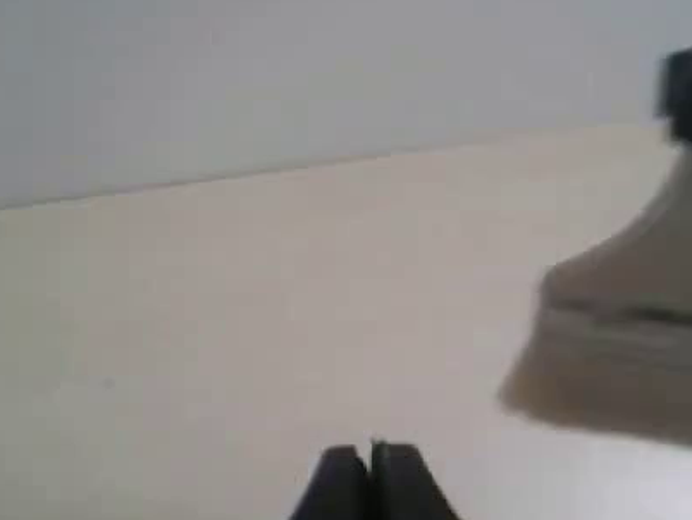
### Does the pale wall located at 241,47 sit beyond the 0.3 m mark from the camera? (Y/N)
Y

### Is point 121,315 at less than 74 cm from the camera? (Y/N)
Y

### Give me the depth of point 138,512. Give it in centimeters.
34.9 cm

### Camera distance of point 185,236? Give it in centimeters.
47.4 cm

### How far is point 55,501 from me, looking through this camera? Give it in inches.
13.4 in

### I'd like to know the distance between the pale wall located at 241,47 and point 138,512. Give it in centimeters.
22.5 cm

